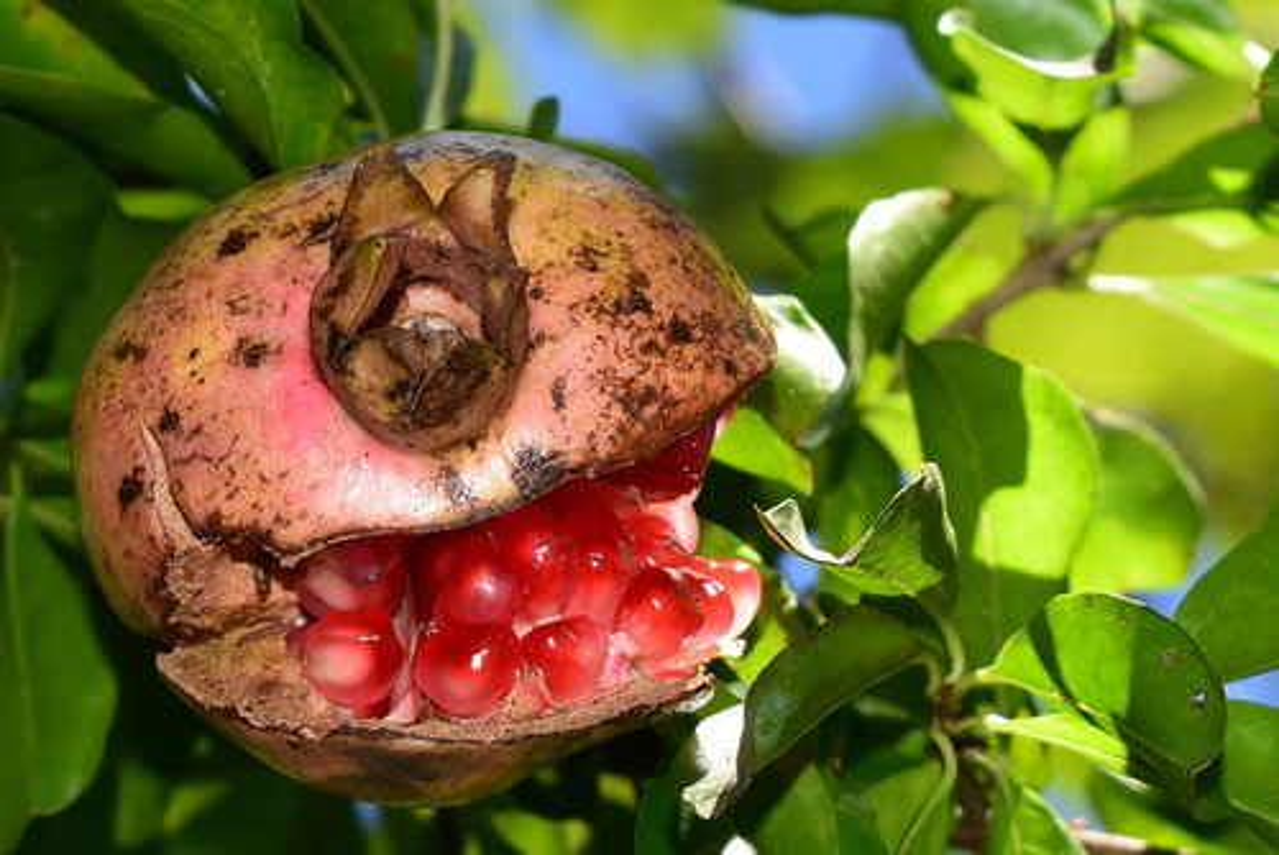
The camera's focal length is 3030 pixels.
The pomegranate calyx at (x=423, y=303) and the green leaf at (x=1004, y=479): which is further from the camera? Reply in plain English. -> Checking the pomegranate calyx at (x=423, y=303) against the green leaf at (x=1004, y=479), the farther from the camera turns out to be the green leaf.
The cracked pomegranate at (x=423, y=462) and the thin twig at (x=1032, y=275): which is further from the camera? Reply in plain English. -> Checking the cracked pomegranate at (x=423, y=462) against the thin twig at (x=1032, y=275), the farther from the camera turns out to be the thin twig.
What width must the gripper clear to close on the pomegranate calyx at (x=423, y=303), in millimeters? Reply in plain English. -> The physical width of the pomegranate calyx at (x=423, y=303) comes out to 23 millimeters.
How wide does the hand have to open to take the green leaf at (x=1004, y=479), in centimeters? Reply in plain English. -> The true width of the green leaf at (x=1004, y=479) is 1.9 centimeters.
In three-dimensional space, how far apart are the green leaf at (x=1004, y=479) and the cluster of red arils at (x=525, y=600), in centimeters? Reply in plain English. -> Taking depth into account, the green leaf at (x=1004, y=479) and the cluster of red arils at (x=525, y=600) are 7.8 centimeters apart.
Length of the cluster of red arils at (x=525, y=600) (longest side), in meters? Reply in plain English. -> The length of the cluster of red arils at (x=525, y=600) is about 0.052 meters.
